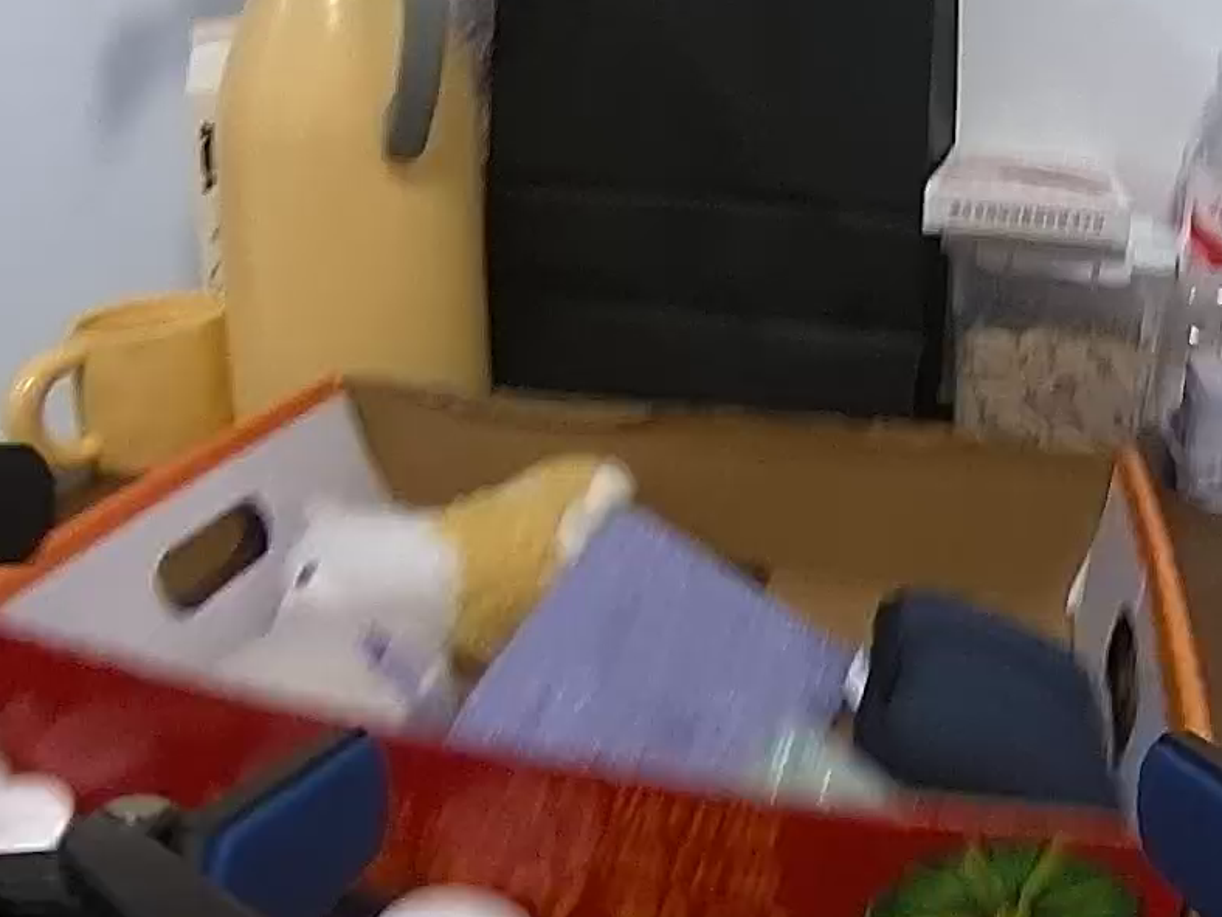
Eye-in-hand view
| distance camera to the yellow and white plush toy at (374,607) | 36.2 centimeters |
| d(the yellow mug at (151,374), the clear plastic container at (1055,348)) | 45.9 centimeters |
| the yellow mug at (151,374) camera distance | 53.1 centimeters |
